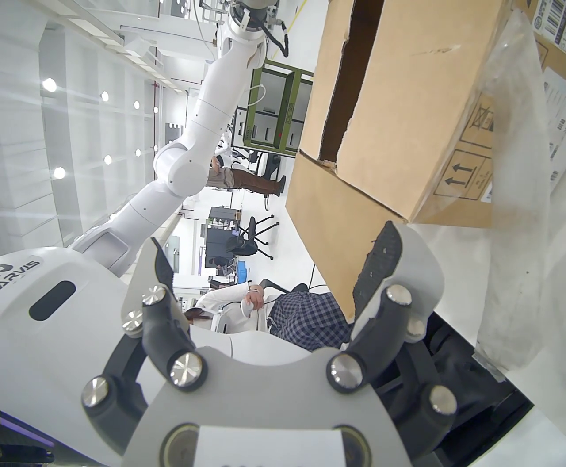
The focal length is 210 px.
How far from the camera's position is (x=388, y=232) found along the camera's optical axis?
0.09m

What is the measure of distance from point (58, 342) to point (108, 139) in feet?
20.47

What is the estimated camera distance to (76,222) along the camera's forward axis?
430.0 cm

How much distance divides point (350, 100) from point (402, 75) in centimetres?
14.1

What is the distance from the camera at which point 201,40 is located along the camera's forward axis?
15.426ft

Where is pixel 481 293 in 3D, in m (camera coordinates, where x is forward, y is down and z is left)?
(0.229, 0.083, -0.248)

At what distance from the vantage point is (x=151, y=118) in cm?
609.1

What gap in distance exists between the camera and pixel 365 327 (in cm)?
6.7

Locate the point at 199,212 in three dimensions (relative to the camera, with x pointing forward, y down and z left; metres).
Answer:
(5.512, -0.296, 2.009)

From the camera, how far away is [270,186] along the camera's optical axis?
3138mm

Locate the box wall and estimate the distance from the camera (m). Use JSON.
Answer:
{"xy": [398, 110], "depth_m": 0.167}

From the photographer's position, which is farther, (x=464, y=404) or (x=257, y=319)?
(x=257, y=319)

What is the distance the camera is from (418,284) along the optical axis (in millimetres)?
74

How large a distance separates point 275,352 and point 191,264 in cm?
587.7

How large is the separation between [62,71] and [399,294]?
235.87 inches

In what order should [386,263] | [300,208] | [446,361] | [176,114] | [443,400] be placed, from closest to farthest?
[443,400] < [386,263] < [300,208] < [446,361] < [176,114]

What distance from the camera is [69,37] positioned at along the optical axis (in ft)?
11.23

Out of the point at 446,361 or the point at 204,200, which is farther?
the point at 204,200
